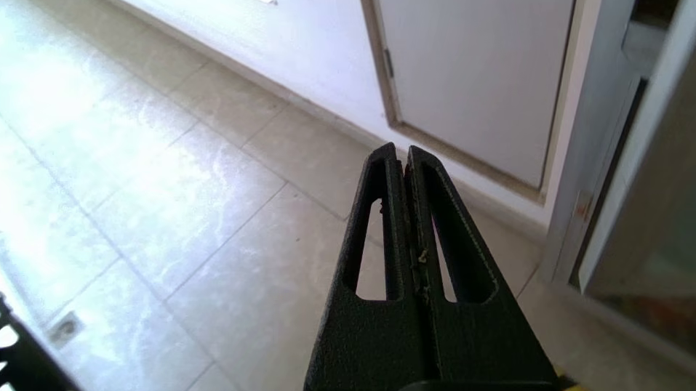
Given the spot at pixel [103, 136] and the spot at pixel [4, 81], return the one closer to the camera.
spot at pixel [103, 136]
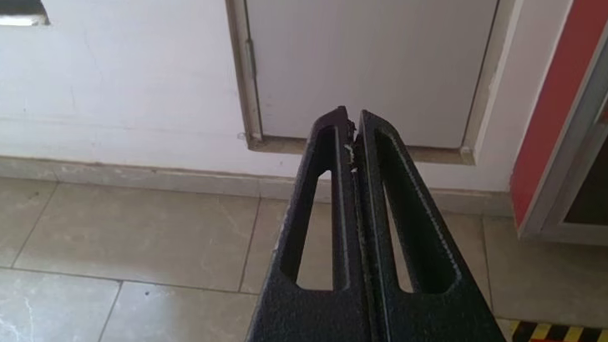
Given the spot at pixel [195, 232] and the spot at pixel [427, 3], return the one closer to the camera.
spot at pixel [427, 3]
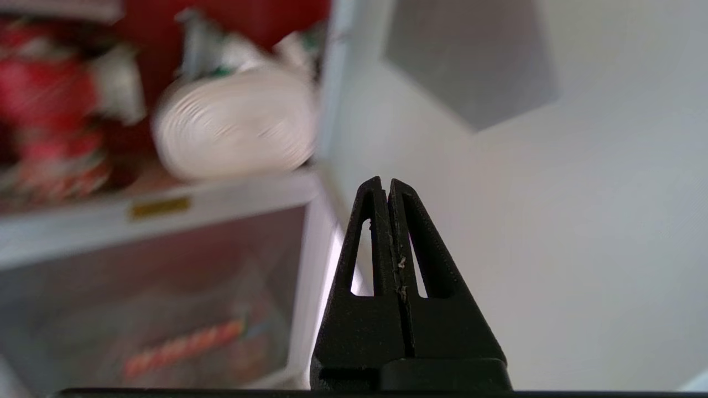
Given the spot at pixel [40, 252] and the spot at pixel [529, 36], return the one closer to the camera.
spot at pixel [529, 36]
